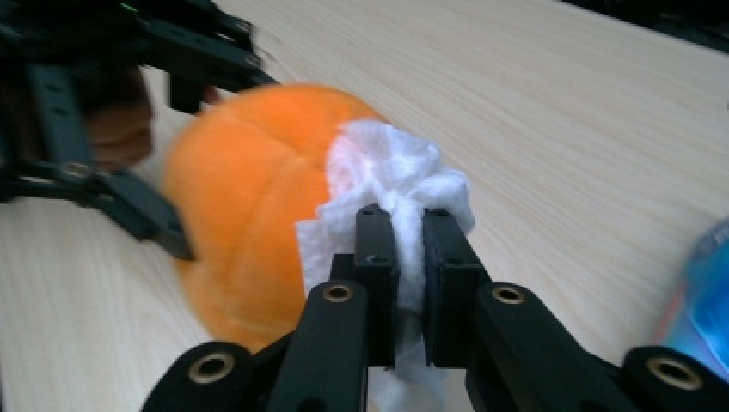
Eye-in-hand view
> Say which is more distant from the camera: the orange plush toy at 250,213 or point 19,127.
Point 19,127 sits farther back.
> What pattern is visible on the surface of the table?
Light wood grain
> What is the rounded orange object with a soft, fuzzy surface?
A plush toy
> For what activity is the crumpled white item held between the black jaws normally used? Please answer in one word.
Wiping
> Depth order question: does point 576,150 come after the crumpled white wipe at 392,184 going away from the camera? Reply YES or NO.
YES.
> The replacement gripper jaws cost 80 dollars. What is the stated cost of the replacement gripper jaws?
The replacement gripper jaws cost 80 dollars.
